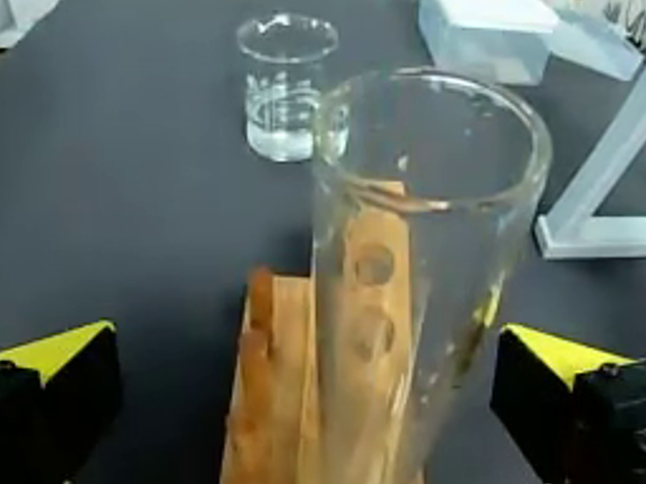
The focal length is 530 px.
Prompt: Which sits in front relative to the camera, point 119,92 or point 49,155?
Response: Point 49,155

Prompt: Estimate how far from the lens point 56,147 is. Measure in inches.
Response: Approx. 14.2 inches

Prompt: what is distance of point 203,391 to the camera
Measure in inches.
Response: Approx. 9.6 inches

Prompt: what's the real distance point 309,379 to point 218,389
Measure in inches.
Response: Approx. 1.8 inches

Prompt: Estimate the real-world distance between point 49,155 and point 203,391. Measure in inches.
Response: Approx. 8.9 inches

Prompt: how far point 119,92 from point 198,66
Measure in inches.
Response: Approx. 3.0 inches

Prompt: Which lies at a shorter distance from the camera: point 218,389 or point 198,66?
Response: Point 218,389

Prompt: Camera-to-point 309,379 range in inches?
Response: Approx. 9.4 inches

